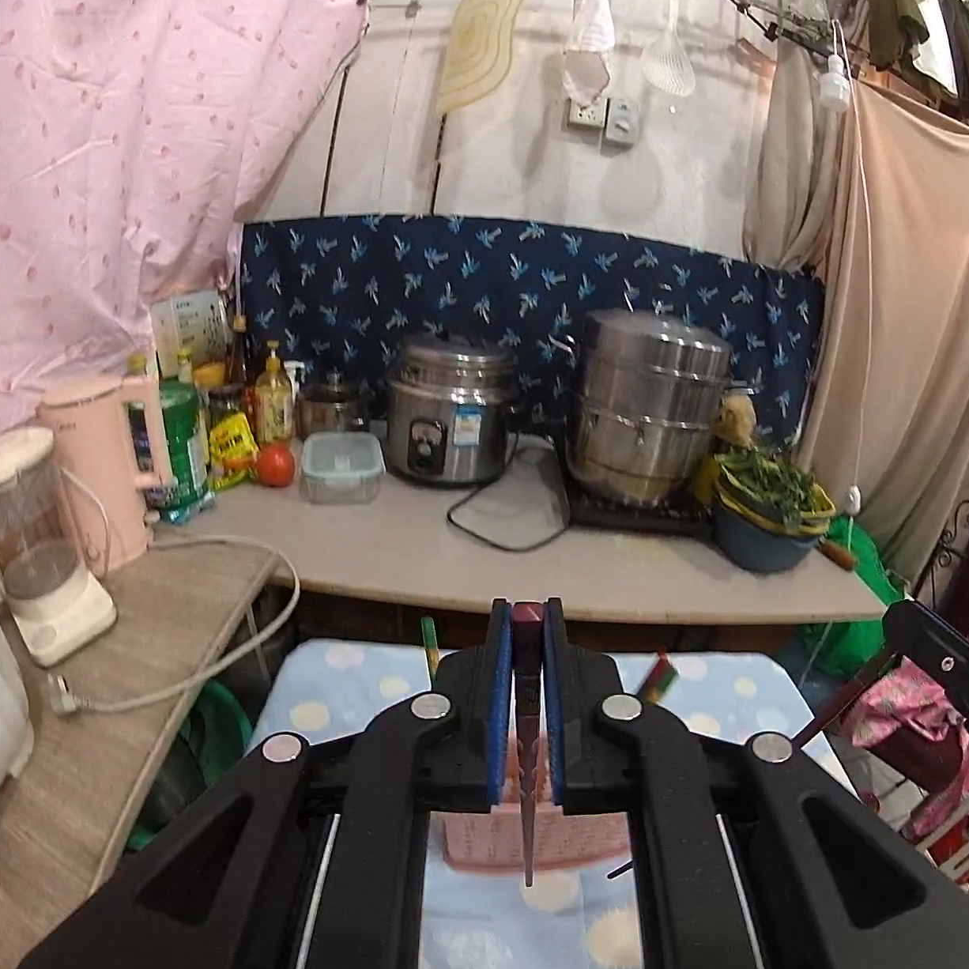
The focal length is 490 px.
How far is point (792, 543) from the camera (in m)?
0.74
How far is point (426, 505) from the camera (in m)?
0.85
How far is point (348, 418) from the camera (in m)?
1.00
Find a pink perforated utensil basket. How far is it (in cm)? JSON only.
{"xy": [475, 841], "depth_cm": 29.9}
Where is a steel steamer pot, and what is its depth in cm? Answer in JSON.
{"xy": [650, 380], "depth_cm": 75.0}
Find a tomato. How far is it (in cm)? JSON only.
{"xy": [273, 466], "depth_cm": 80.6}
